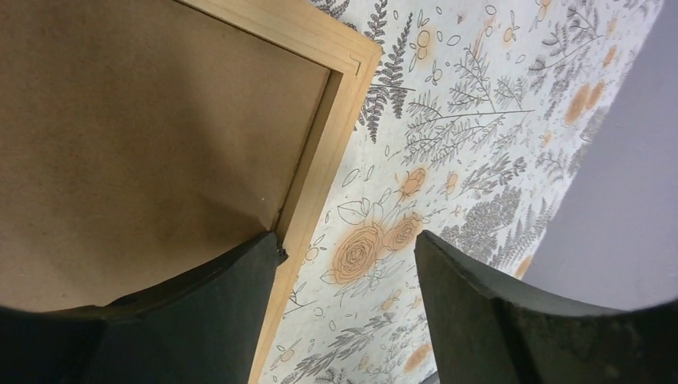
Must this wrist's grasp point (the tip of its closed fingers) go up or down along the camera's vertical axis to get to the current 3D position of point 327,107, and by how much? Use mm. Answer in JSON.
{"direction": "up", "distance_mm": 53}

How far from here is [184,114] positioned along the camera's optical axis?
10.4 cm

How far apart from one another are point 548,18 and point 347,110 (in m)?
0.185

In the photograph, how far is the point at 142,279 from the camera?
12.0 cm

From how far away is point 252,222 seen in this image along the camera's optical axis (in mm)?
141

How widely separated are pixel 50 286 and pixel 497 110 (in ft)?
0.843

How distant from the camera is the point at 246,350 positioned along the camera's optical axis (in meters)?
0.115

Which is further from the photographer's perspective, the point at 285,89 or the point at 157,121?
the point at 285,89

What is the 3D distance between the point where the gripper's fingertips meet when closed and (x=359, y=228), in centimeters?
5.4

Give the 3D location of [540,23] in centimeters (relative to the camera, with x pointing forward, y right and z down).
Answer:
(22.8, 13.2, -11.5)

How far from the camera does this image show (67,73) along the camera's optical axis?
8.4 cm

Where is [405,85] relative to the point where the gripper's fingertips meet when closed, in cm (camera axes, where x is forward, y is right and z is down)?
(2.4, 3.3, -7.4)

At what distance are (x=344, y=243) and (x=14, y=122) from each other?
0.150 m

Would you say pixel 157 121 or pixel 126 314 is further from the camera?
pixel 157 121

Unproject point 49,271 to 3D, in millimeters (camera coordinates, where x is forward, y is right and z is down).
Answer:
(100, -86, 22)

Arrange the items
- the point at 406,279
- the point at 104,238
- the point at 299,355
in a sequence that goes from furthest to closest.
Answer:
1. the point at 406,279
2. the point at 299,355
3. the point at 104,238

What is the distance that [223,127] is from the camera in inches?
4.49

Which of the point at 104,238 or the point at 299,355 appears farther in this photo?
the point at 299,355

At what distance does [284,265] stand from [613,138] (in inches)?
19.26

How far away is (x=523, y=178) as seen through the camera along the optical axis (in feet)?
1.094

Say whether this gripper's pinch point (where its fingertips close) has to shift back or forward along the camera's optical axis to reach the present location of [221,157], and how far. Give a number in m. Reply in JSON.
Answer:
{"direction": "back", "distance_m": 0.031}

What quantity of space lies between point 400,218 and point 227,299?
14.8 centimetres

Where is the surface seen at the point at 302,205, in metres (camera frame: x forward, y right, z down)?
(0.150, -0.017, 0.004)

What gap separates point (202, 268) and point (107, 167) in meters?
0.039

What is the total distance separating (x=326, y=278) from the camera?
20.4 cm

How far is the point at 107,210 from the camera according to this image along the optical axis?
10.3cm

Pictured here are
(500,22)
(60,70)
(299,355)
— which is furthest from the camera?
(299,355)
